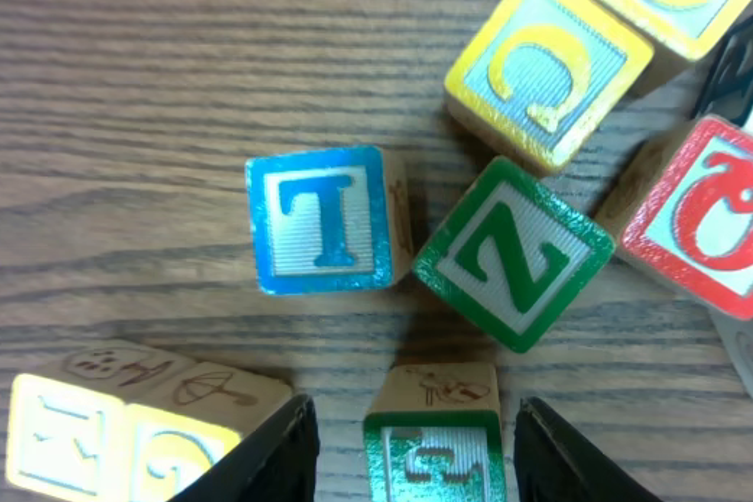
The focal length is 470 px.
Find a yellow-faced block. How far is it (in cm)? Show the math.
Location: (554, 58)
Endpoints: (483, 27), (602, 117)
Size in the image = √((602 - 483)² + (117 - 27)²) = 149 px
True size ≈ 2.9 cm
Depth = focal length × true size / size in the image = 470 × 2.9 / 149 = 9.1 cm
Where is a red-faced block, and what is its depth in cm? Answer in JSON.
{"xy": [717, 209], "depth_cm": 8.8}
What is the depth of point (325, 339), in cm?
13.3
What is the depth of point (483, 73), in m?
0.092
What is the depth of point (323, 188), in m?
0.098
